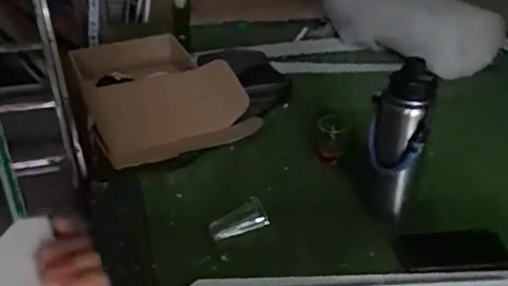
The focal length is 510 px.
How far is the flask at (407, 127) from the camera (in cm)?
80.8
